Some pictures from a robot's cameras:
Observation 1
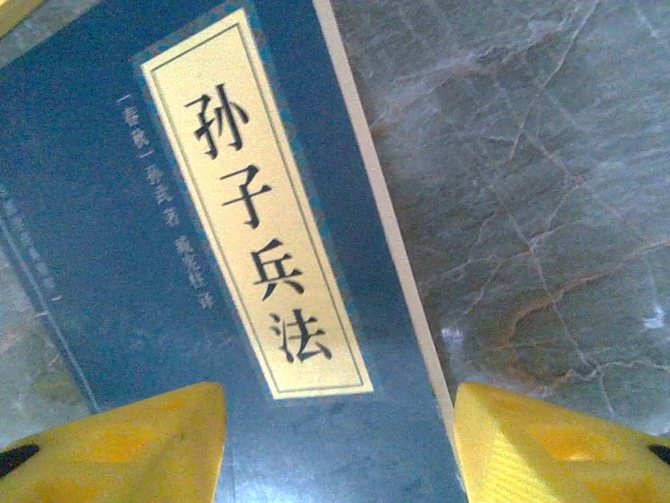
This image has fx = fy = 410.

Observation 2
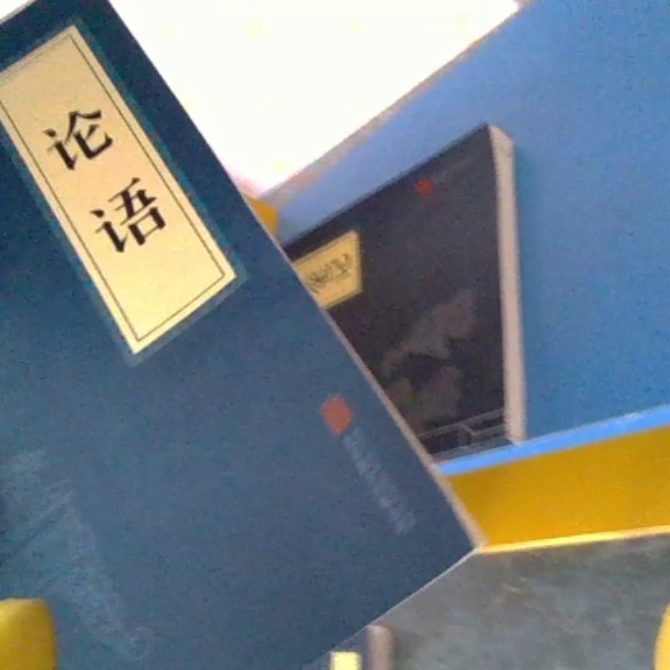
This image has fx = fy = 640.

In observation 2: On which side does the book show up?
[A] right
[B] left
[B]
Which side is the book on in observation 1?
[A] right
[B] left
[B]
